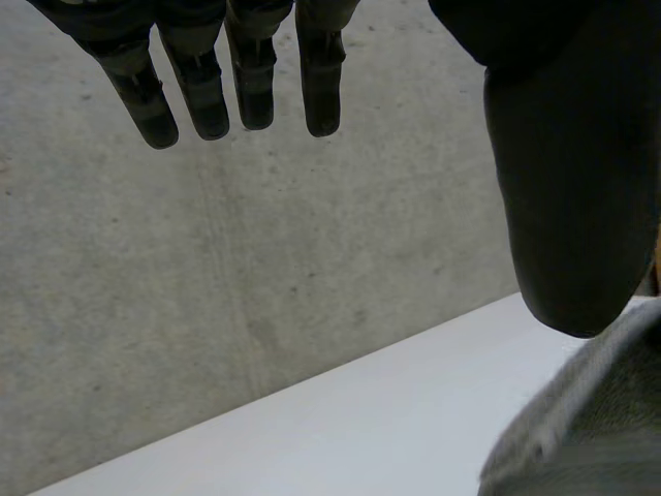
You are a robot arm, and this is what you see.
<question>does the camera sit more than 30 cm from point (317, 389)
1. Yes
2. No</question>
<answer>1.</answer>
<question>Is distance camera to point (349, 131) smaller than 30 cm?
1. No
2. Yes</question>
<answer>1.</answer>
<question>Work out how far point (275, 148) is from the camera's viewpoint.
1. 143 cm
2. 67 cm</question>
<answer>2.</answer>
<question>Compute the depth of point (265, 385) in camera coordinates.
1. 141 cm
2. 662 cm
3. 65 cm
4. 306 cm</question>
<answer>3.</answer>
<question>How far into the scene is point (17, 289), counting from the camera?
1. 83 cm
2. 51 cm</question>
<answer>2.</answer>
